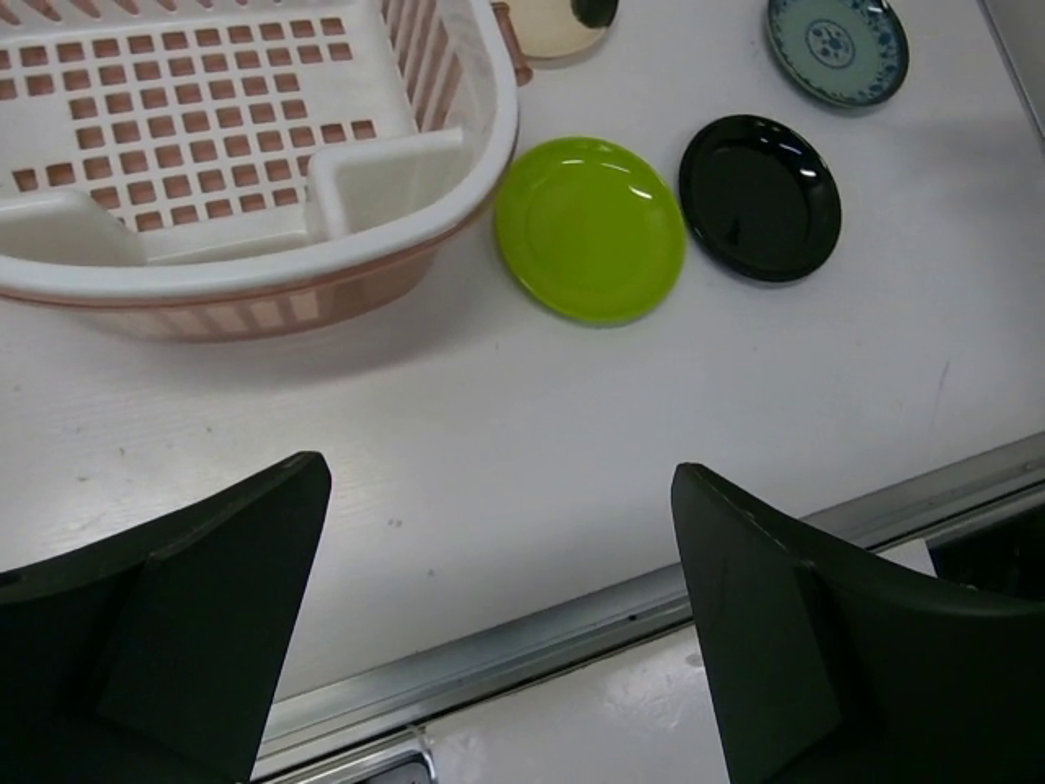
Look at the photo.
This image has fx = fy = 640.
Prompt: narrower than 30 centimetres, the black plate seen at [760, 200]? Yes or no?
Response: Yes.

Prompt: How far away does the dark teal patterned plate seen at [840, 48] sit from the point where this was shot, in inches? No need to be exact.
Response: About 24 inches.

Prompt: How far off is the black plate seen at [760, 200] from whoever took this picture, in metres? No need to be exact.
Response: About 0.54 metres.

